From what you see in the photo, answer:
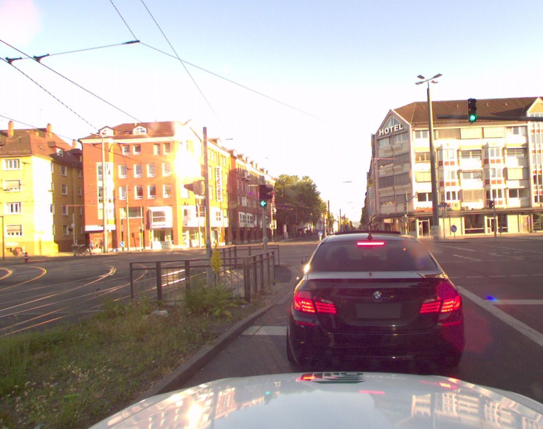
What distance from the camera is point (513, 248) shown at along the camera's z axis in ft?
66.6

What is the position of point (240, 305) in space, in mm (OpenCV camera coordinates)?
(-567, 1780, 7656)

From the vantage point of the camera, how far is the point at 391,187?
5686 cm

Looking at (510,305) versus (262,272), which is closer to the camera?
(510,305)

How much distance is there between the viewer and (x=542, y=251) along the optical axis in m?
18.1

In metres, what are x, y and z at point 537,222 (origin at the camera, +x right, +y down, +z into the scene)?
(41.00, 1.13, 53.69)

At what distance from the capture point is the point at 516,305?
257 inches

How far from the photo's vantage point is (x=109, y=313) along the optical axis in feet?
26.2

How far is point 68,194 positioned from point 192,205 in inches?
910

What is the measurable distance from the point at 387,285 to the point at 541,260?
1506 centimetres

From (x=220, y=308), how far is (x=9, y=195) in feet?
220

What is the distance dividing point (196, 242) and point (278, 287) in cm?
5881

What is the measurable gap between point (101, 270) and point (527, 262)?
19860 millimetres

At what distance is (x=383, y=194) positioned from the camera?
58282 millimetres

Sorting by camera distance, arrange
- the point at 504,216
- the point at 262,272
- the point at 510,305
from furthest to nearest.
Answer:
the point at 504,216 → the point at 262,272 → the point at 510,305

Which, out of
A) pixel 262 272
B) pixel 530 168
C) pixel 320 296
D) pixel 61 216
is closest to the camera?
pixel 320 296

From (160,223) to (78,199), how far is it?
20.9 m

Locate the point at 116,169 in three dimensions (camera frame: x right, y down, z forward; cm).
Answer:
(-2284, -664, 6230)

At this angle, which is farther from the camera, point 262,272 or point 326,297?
point 262,272

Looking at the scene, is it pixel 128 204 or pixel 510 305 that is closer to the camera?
pixel 510 305

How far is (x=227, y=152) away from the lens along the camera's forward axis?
7276 cm

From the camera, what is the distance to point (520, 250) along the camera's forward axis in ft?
63.6

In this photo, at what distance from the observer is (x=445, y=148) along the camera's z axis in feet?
174
